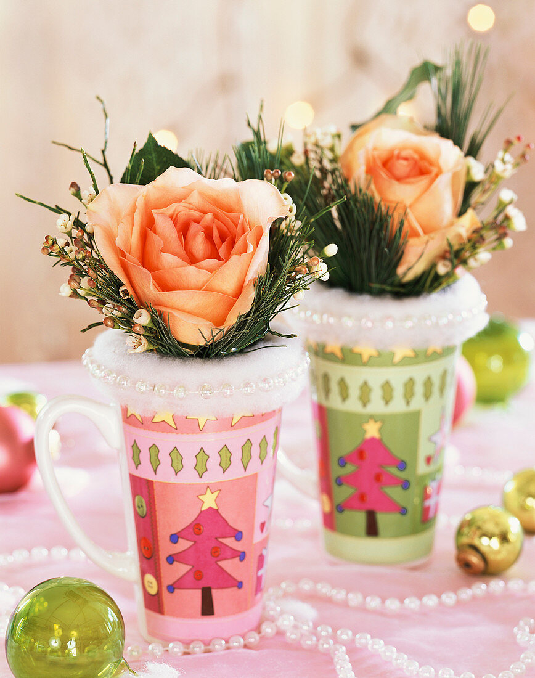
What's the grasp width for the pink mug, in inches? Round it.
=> 4
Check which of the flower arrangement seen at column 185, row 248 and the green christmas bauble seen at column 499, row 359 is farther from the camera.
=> green christmas bauble
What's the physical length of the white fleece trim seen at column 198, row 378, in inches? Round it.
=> 4
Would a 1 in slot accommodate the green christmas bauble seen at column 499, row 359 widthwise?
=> no
